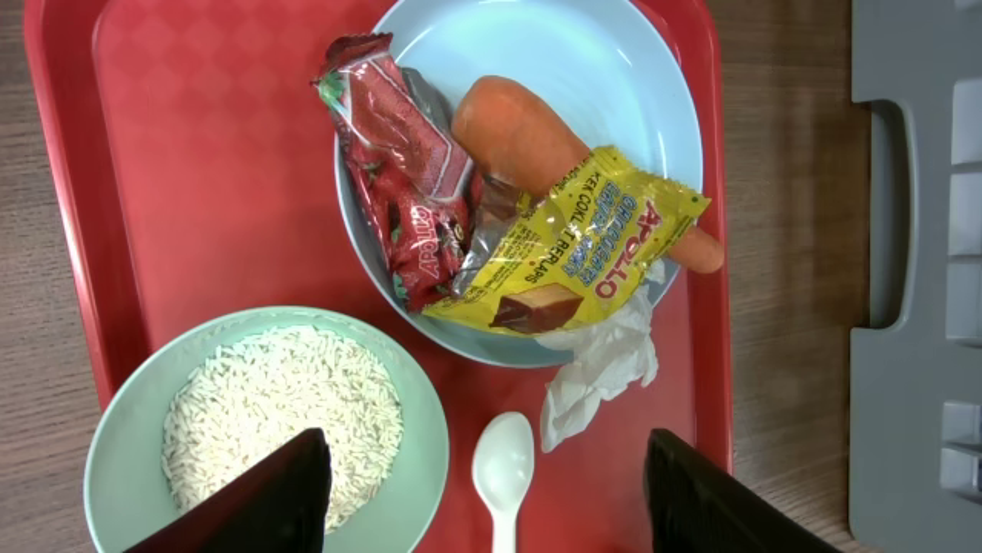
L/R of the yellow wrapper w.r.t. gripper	right
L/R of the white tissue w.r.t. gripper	right
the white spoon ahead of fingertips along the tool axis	11.3 cm
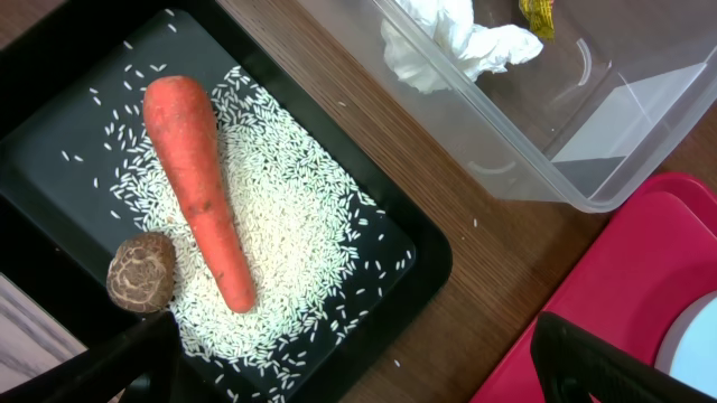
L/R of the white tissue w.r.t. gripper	right
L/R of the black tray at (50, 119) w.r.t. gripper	left
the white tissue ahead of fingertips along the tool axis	18.8 cm
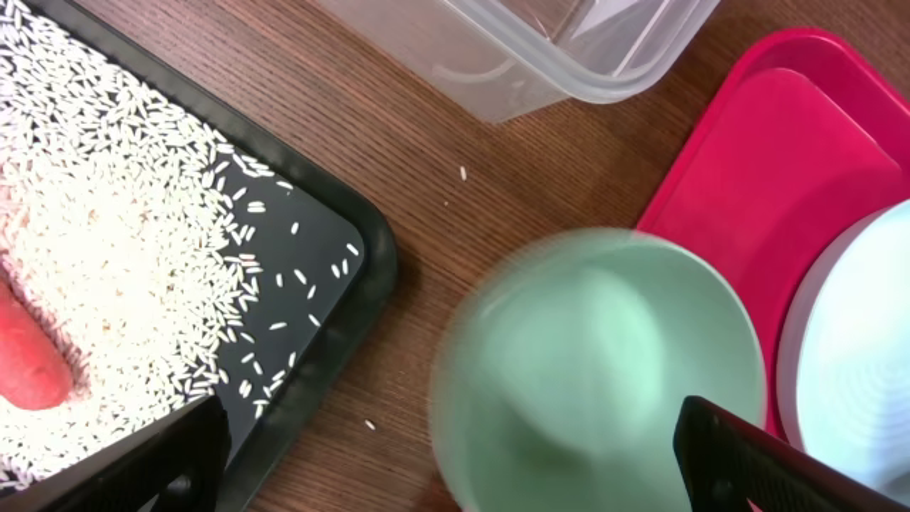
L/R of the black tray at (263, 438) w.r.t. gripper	left
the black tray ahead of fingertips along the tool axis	7.0 cm
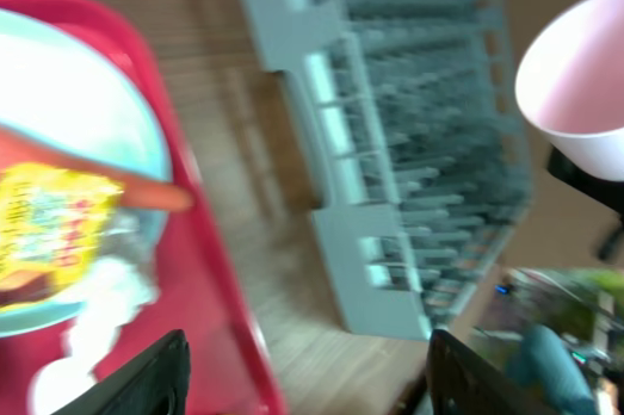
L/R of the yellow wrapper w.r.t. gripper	left
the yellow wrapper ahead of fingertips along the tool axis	7.9 cm
